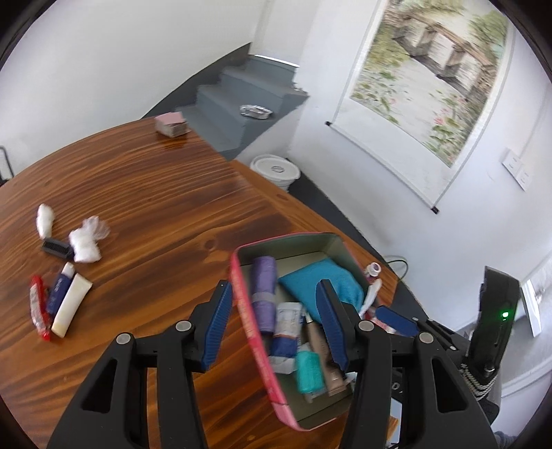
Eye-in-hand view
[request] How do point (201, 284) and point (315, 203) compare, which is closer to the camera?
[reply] point (201, 284)
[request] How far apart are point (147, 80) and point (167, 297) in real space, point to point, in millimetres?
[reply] 1835
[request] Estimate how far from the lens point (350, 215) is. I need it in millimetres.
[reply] 1262
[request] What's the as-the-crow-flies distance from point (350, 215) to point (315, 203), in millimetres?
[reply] 245
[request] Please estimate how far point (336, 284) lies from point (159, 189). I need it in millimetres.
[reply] 367
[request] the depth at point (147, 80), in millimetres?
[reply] 1180
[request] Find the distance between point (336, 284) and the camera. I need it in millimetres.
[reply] 264
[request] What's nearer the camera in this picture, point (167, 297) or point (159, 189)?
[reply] point (167, 297)
